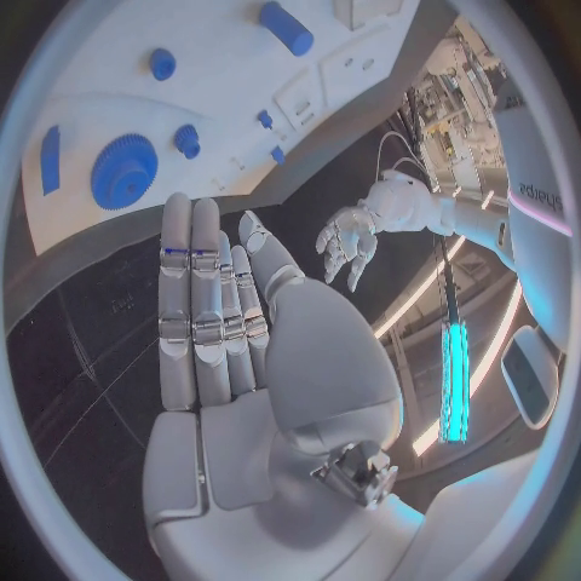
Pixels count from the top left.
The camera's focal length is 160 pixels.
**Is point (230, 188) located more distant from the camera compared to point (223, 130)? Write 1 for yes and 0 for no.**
1

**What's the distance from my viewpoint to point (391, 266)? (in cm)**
116.5

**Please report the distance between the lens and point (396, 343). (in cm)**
248.4

